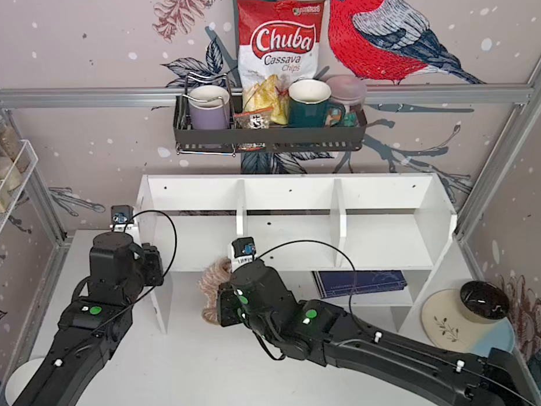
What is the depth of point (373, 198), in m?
0.872
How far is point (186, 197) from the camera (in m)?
0.866
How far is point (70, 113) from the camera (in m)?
0.998
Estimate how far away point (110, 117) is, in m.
1.029
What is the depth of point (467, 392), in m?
0.458
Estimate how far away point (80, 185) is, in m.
1.164
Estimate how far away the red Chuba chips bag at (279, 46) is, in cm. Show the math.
Physical span ≈ 16.7 cm
Endpoints: (238, 46), (320, 46)
Span in the image = 320 - 238 = 82 px
Focal length ≈ 420 px
Depth = focal length × physical span / span in the image = 420 × 16.7 / 82 = 85.5 cm
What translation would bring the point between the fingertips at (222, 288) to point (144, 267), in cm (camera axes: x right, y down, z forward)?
-12.7, -4.0, -9.0
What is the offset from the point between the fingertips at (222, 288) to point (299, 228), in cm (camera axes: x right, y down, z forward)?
16.0, -12.1, 8.8
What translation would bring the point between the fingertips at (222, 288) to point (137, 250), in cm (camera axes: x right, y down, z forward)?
-11.6, -6.6, -18.9
